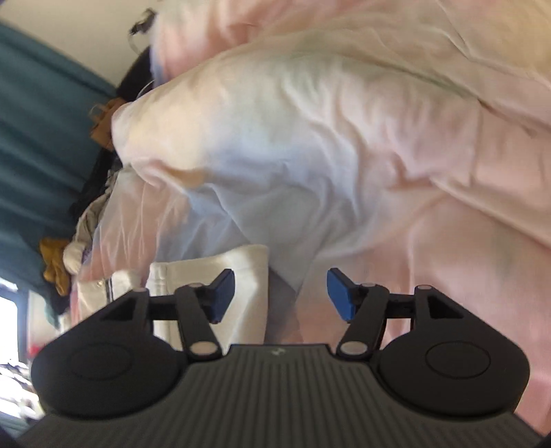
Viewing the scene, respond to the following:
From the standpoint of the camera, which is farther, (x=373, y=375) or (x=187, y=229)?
(x=187, y=229)

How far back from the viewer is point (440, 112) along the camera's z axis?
0.128 metres

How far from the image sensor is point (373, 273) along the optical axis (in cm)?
16.4

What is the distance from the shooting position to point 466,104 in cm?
11.9

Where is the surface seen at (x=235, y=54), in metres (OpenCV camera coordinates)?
(-0.045, -0.158, 0.216)

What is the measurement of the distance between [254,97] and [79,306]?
533 millimetres

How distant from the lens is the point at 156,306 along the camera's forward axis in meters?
0.083

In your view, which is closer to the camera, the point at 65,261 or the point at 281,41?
the point at 281,41

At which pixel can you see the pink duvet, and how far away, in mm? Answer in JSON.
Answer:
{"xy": [344, 145], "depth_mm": 190}

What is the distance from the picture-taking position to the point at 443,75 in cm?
13.3

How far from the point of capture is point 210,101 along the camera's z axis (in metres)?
0.241

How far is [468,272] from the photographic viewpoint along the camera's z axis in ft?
0.380

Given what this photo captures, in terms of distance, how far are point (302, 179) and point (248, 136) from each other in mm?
70

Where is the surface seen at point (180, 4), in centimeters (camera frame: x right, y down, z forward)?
(-19.2, -40.2, 33.9)

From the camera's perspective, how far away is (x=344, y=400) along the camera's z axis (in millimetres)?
40

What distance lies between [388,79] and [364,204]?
9.4 centimetres

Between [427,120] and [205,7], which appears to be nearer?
[427,120]

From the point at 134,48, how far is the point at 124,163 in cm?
103.9
